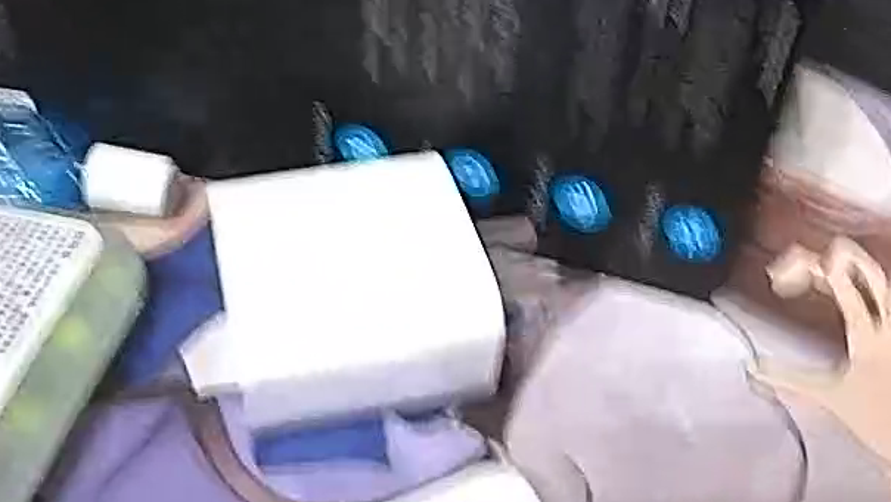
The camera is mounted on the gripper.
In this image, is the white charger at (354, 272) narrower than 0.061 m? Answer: Yes.
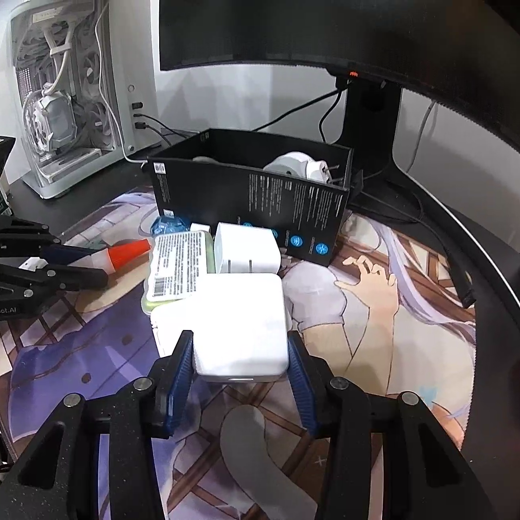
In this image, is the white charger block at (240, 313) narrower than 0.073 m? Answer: Yes.
